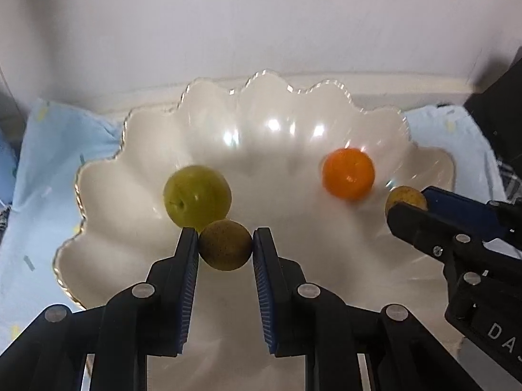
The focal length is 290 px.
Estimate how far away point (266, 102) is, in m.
0.254
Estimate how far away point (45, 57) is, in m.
0.202
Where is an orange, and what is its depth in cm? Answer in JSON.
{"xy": [348, 172], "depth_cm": 21.7}
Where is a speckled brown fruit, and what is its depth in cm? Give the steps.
Position in the image: (225, 245)
Edge pixels: (225, 219), (225, 271)
Span in pixels = 271 - 219 = 52 px
Actual span ≈ 2.1 cm
Distance from the camera = focal length × actual span / span in pixels = 290 × 2.1 / 52 = 11.7 cm
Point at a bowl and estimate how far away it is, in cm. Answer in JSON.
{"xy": [324, 133], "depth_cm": 25.1}
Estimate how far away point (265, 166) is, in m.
0.255
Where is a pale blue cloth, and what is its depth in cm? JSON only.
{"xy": [48, 181], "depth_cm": 23.9}
